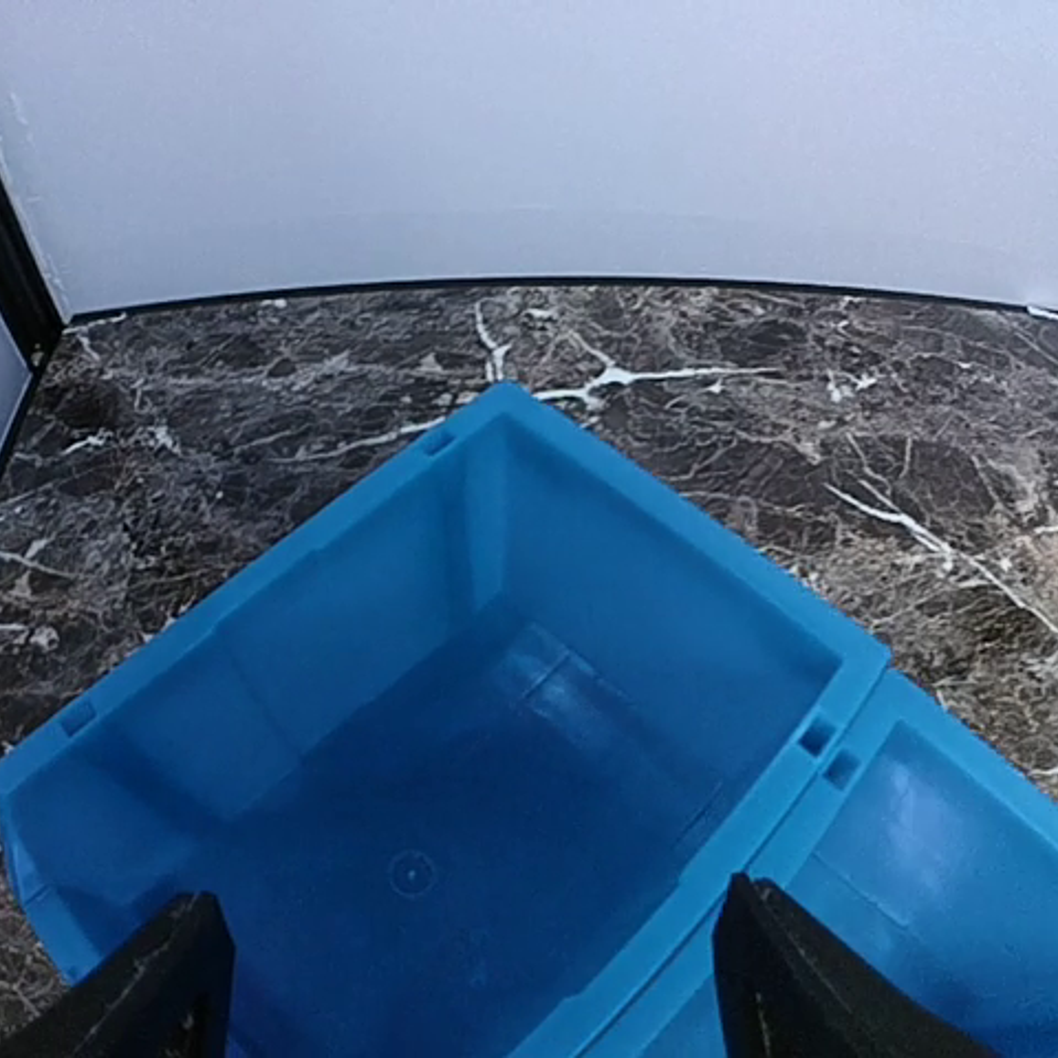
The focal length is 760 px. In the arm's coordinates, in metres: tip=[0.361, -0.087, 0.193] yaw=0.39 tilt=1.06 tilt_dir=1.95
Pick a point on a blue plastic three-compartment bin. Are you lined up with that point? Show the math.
Blue plastic three-compartment bin: pixel (468, 750)
Going straight down, the gripper lands at: (465, 985)
Error right in the image ≈ 0.002 m
Error up in the image ≈ 0.092 m
Image right, in the arm's axes = (cos(yaw), sin(yaw)) = (cos(0.39), sin(0.39)) = (0.925, 0.380)
Image up, in the arm's axes = (-sin(yaw), cos(yaw)) = (-0.380, 0.925)
Move = error right * image right + error up * image up = 0.002 * (0.925, 0.380) + 0.092 * (-0.380, 0.925) = (-0.033, 0.086) m
Target = tip + move = (0.361, -0.087) + (-0.033, 0.086) = (0.328, -0.001) m
Distance to move = sqrt((-0.033)^2 + 0.086^2) = 0.092 m
Lined up (within 0.02 m)? 0.092 >= 0.02, so no
